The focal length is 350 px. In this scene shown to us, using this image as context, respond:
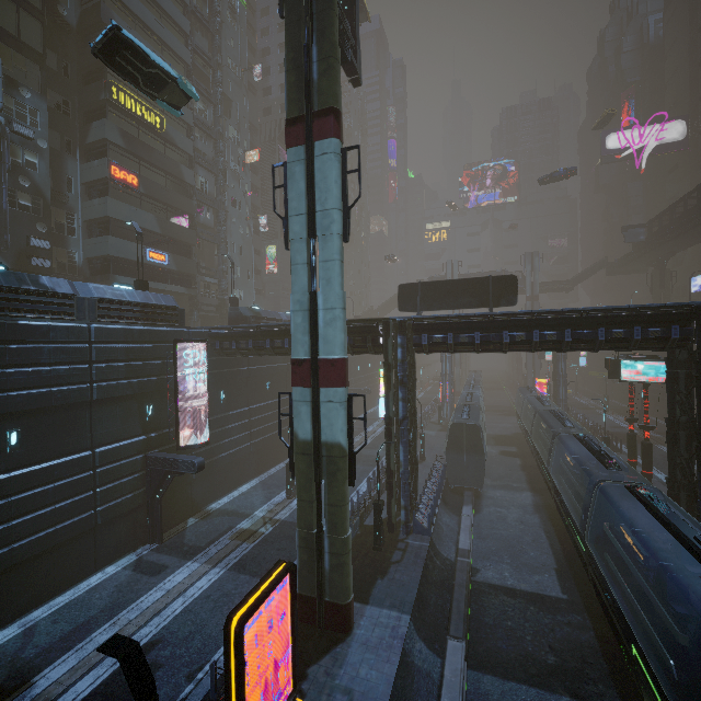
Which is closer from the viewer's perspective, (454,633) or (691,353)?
(454,633)

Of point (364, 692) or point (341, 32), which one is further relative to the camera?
point (341, 32)

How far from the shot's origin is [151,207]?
31297 mm

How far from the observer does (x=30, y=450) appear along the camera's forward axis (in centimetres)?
1452

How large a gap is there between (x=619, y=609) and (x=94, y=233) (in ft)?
127

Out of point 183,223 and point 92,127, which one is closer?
point 92,127

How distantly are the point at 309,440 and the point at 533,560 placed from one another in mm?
14966

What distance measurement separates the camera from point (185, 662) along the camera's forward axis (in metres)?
11.9

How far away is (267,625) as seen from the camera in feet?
44.0

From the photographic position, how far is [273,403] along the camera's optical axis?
3109 cm

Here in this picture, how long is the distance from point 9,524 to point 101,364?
23.3ft

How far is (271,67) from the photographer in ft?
174

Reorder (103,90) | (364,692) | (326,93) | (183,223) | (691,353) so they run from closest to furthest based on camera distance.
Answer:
1. (364,692)
2. (326,93)
3. (691,353)
4. (103,90)
5. (183,223)

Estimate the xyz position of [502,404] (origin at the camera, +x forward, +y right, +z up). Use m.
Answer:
(66.06, 28.59, -10.22)

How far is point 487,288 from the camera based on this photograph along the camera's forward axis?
2294cm

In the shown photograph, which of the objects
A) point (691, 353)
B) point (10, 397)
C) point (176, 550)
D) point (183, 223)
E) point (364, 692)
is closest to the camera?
point (364, 692)

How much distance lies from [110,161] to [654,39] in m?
117

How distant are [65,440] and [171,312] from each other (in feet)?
28.9

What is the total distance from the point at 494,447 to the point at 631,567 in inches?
1154

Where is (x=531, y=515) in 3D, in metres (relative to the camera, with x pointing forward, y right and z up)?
(23.70, 12.26, -11.15)

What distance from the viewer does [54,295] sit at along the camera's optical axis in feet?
51.7

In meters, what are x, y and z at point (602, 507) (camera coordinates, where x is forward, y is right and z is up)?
(14.55, 10.48, -6.52)

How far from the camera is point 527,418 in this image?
124 feet
